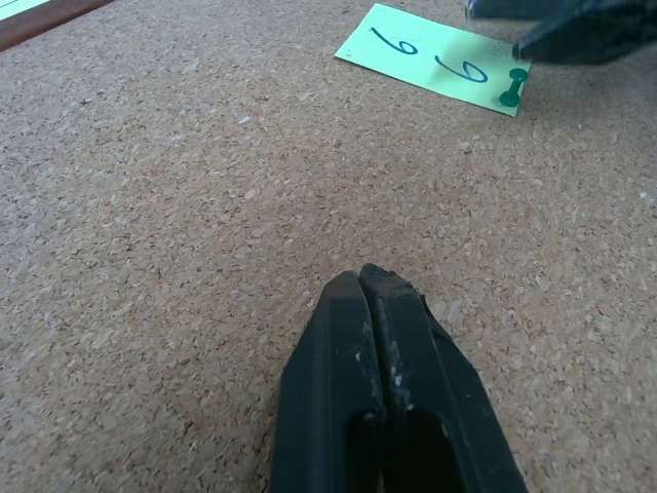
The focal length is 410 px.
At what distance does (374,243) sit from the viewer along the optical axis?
11.5 cm

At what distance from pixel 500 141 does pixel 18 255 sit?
15.5cm

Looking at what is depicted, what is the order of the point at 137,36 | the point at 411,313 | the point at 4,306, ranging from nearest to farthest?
the point at 411,313 → the point at 4,306 → the point at 137,36

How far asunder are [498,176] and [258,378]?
9.8cm

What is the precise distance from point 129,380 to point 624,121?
187 millimetres

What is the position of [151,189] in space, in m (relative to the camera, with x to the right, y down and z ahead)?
(-0.054, -0.019, 0.123)

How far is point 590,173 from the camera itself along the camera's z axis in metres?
0.135

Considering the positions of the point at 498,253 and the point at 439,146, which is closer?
the point at 498,253

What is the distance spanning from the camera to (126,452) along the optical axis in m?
0.083

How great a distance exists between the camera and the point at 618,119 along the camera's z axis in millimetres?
153

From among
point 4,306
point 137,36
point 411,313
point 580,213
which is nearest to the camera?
point 411,313

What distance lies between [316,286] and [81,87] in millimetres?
124

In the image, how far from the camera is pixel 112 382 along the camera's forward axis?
3.56 inches

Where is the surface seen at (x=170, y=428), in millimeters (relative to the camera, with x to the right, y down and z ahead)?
(-33, 38, 85)

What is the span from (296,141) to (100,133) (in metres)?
0.068

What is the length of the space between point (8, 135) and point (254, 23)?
0.111 m

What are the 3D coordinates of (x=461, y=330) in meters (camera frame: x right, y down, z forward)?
(0.033, 0.020, 0.101)

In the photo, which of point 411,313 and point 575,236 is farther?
point 575,236

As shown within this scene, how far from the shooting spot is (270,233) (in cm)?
11.5

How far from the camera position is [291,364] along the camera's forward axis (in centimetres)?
7.2

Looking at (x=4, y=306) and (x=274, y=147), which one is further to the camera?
(x=274, y=147)

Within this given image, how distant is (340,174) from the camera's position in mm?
130

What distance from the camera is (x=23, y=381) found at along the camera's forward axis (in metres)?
0.090
